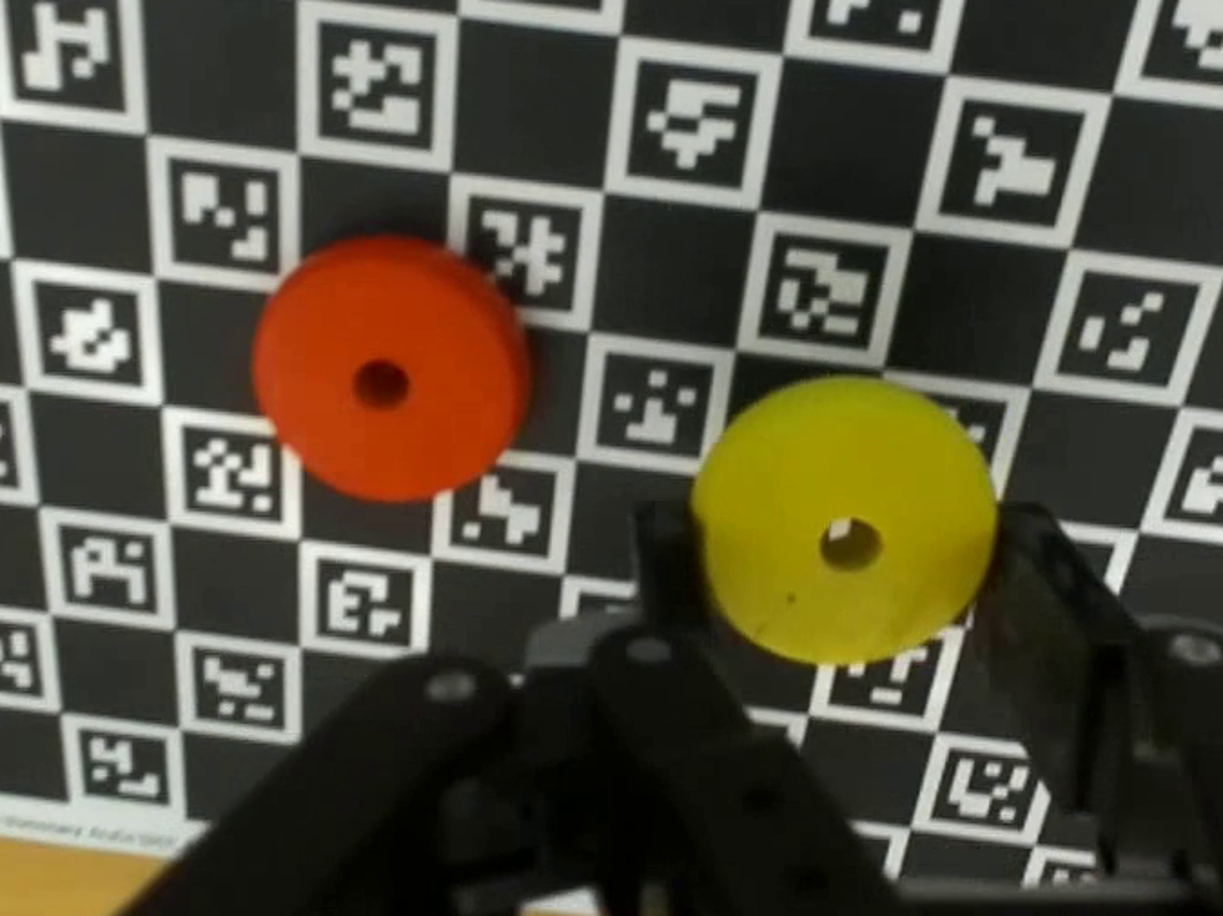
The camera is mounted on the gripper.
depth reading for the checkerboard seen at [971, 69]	6.3 inches
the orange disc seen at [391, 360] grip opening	1.4 inches
